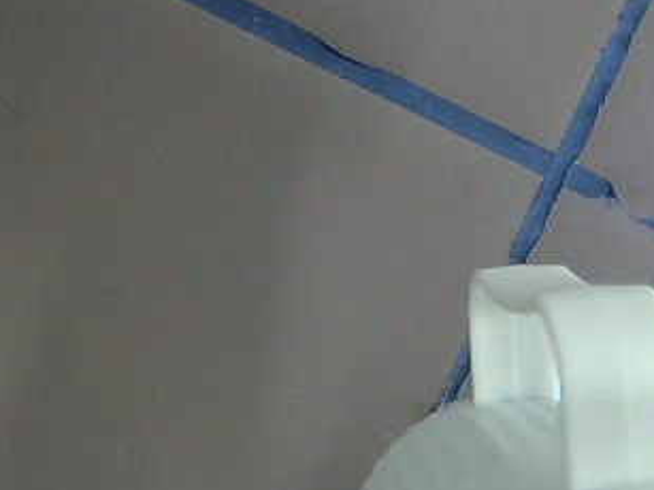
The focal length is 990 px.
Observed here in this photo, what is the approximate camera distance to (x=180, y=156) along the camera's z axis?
36.4 cm

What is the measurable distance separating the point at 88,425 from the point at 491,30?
215 millimetres

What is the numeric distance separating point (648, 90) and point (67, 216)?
0.234m

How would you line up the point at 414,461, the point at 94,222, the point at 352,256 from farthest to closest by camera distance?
the point at 352,256 > the point at 94,222 > the point at 414,461

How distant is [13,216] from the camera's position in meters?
0.355

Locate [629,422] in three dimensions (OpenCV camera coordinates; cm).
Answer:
(4.6, 2.7, 15.2)

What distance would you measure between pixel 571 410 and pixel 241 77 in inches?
9.43

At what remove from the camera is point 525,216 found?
39.9 centimetres

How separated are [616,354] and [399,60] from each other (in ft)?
0.782

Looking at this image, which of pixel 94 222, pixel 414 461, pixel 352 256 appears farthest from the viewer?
pixel 352 256

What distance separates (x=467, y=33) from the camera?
1.248 feet

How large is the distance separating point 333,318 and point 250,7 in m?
0.123

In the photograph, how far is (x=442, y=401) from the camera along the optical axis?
0.402 meters

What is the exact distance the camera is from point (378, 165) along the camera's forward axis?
15.02 inches

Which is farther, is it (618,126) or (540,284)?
(618,126)

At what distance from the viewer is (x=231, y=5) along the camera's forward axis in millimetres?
359

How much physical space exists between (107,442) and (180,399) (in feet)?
0.103

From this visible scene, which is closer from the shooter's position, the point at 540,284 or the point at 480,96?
the point at 540,284

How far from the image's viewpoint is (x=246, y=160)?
0.370 meters

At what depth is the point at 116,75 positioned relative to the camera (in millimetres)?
354

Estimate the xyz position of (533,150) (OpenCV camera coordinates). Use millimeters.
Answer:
(82, -38, 395)

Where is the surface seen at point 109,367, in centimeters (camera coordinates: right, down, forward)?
(-8.2, 4.6, 37.1)
